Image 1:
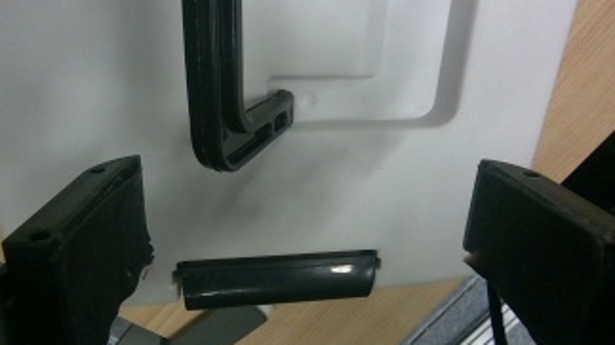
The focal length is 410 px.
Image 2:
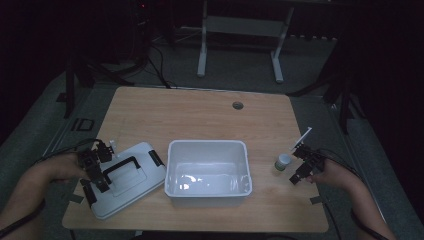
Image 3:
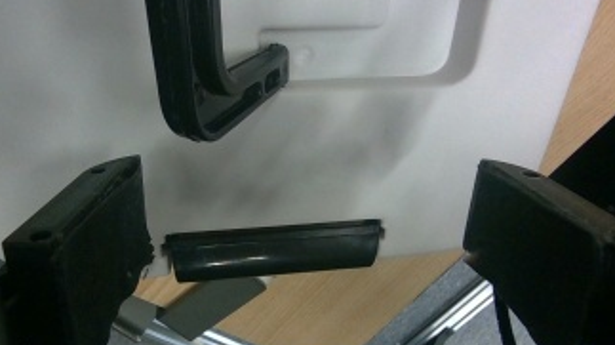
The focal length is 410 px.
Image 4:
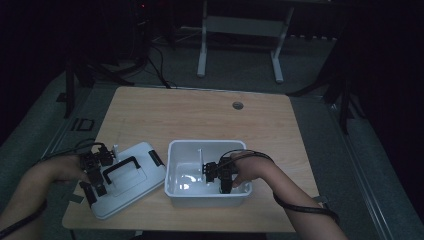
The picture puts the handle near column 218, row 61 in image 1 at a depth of 7 cm.
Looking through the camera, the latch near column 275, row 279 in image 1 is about 14 cm away.
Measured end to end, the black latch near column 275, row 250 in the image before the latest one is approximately 7 cm.
